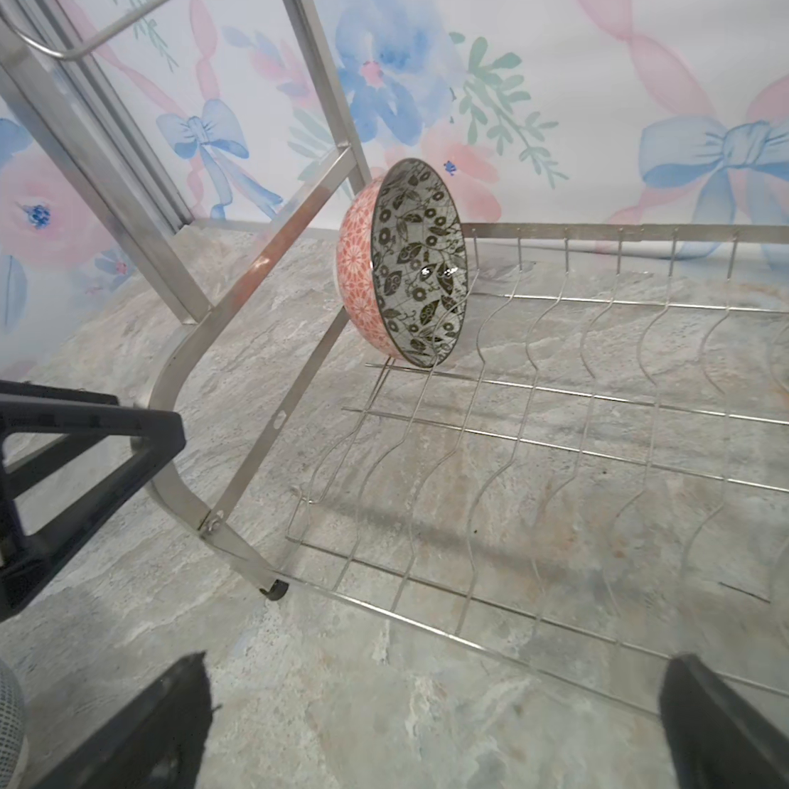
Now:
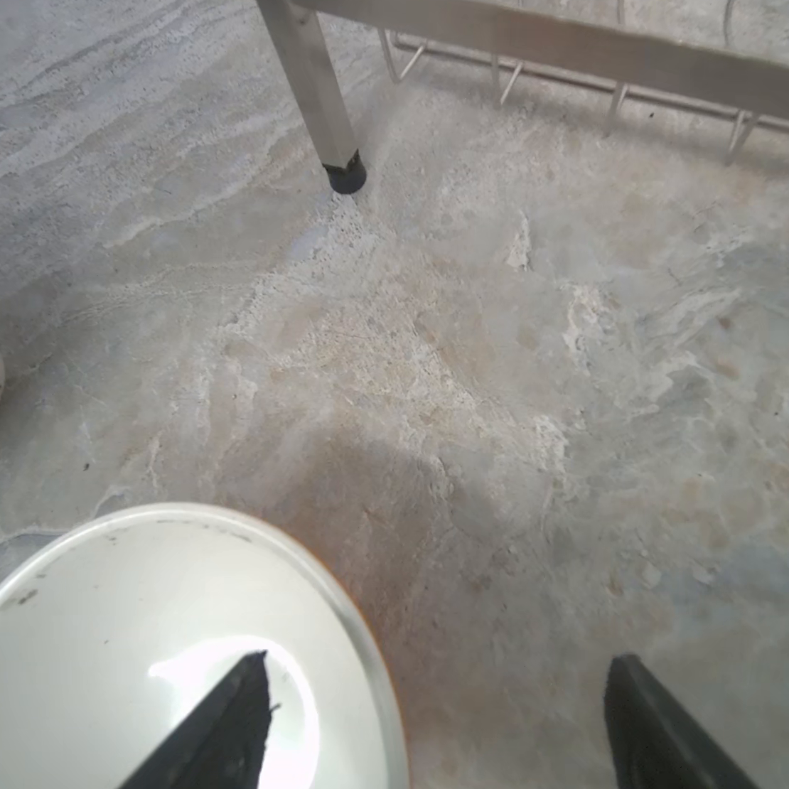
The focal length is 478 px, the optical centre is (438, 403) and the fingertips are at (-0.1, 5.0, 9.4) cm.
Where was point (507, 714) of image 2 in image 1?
out of view
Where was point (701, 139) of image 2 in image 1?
[507, 550]
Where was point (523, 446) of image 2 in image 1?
out of view
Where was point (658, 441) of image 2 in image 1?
out of view
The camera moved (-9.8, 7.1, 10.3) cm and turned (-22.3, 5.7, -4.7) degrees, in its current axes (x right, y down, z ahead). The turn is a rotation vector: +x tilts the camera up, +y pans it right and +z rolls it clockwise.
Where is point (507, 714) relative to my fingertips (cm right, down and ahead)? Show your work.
In image 1: out of view, so can't triangulate
Depth by eye ~ 14.7 cm
Right of the camera ~ 2.2 cm
Down from the camera ~ 9.0 cm
From the fingertips = (right, down, depth) - fingertips = (2.2, 9.0, 14.7) - (-0.1, 5.0, 9.4) = (2.3, 4.0, 5.3) cm
If I closed now, would that point be between the fingertips? no
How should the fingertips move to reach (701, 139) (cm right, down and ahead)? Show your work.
In image 1: (507, 550)
Lens distortion: small
With the camera's turn undone = (507, 550) rotated by (22.3, -5.7, 4.7) degrees = (452, 362)
Shift in x = 452 - 701 = -249 px
Pixels from centre = 452 - 438 = 14 px
Depth = (focal length * move right - pixels from centre * move ahead) / shift = (478 * (-9.8) - 14 * 10.3) / (-249) = (-4684.4 - 144.2) / (-249) = -4828.6 / (-249) = 19.4 cm
Right of the camera ~ 10.8 cm
Down from the camera ~ -10.1 cm
From the fingertips = (right, down, depth) - fingertips = (10.8, -10.1, 19.4) - (-0.1, 5.0, 9.4) = (10.9, -15.1, 10.0) cm
If I closed now, would that point be between the fingertips? no
